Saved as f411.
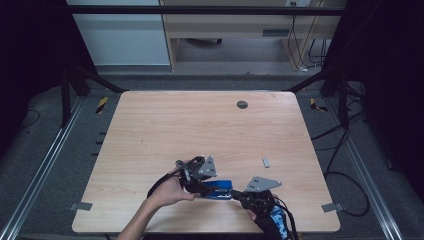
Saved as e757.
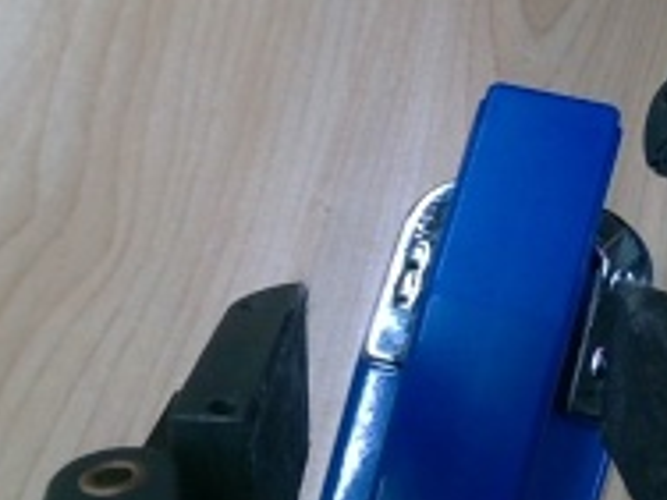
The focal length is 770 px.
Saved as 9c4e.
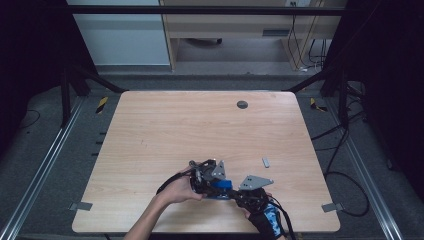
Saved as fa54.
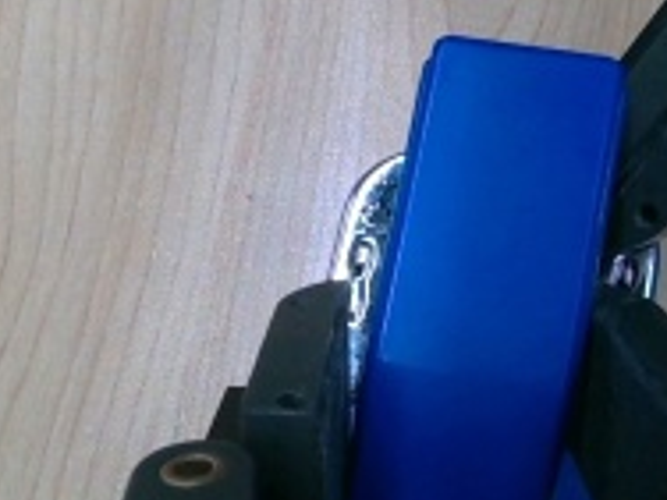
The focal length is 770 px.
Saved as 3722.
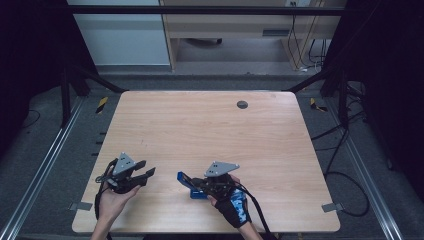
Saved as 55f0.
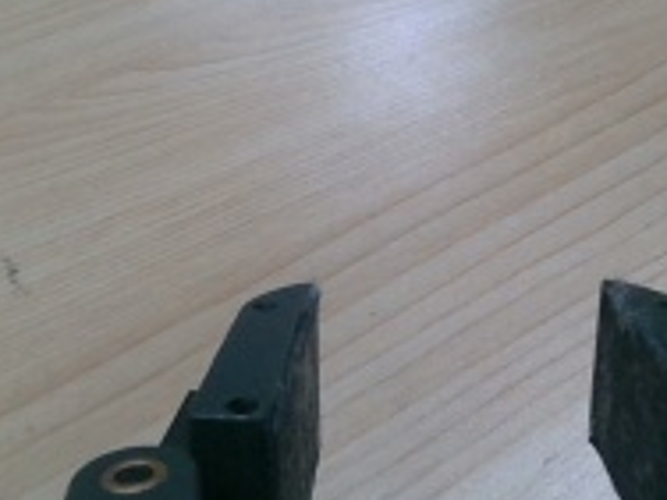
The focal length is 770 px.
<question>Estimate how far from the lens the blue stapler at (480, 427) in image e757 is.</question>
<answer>~11.6 centimetres</answer>
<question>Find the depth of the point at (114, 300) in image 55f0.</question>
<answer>~20.2 centimetres</answer>
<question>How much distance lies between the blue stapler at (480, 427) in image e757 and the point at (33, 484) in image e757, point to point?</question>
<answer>~11.6 centimetres</answer>
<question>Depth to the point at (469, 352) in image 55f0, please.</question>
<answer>~18.4 centimetres</answer>
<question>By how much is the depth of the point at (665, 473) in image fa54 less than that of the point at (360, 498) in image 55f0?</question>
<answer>9.7 centimetres</answer>
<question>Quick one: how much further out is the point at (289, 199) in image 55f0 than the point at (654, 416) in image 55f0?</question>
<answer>~13.9 centimetres</answer>
